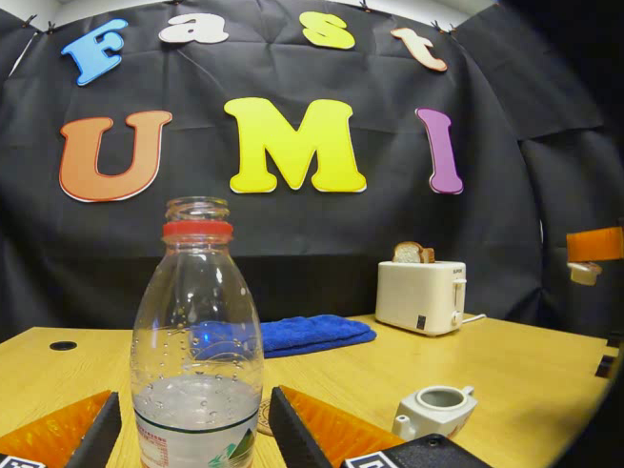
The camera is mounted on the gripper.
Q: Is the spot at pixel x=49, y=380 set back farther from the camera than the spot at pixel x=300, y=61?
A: no
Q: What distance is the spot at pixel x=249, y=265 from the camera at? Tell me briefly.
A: Roughly 24.0 inches.
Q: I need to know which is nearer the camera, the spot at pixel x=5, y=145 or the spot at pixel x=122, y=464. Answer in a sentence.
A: I'd say the spot at pixel x=122, y=464.
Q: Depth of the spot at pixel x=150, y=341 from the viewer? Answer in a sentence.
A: The spot at pixel x=150, y=341 sits about 3.4 inches away.
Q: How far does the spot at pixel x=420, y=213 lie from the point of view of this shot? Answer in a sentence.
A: I'd say 30.7 inches.
